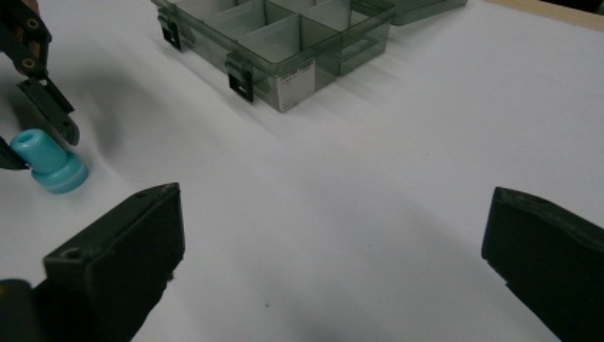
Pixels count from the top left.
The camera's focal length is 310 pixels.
the blue bead aperture needed - 2.3 centimeters
the blue bead depth (from camera) - 19.0 centimeters
